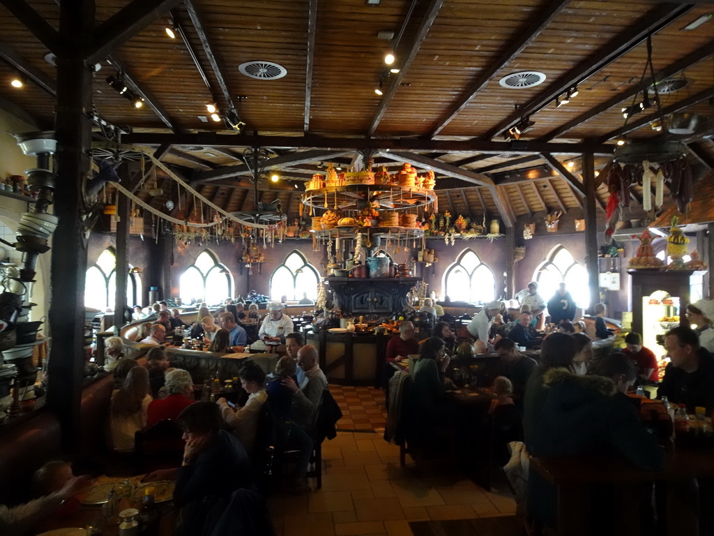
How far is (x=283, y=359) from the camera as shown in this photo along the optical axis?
4.47 metres

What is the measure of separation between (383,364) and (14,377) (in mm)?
5924

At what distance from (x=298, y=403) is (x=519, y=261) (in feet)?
43.7

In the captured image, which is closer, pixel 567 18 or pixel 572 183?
pixel 567 18

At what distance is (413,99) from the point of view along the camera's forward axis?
23.0 ft

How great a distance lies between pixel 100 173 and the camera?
4098 mm

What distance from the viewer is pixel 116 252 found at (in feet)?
32.8

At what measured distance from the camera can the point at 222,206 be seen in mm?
16094

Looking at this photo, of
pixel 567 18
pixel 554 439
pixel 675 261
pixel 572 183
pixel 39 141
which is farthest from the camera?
pixel 572 183

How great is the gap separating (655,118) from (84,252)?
811 cm

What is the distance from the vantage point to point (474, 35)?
5160 mm

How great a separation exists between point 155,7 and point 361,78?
2894mm

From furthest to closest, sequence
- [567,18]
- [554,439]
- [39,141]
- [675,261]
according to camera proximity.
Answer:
[675,261]
[567,18]
[39,141]
[554,439]

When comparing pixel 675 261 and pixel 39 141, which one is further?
pixel 675 261

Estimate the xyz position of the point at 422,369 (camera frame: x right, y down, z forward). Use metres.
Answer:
(0.68, 1.05, 4.91)

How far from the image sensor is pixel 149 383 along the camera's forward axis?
473 centimetres

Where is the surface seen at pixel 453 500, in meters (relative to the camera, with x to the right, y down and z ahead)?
(0.89, 2.13, 4.38)

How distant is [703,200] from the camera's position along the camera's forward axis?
30.8 feet

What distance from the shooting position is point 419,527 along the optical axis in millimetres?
3865

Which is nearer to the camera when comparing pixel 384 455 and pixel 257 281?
pixel 384 455

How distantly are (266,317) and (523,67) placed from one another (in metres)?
6.06

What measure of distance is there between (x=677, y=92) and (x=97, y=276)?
13490mm

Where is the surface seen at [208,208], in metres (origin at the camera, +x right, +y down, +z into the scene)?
(-4.78, -1.92, 15.34)
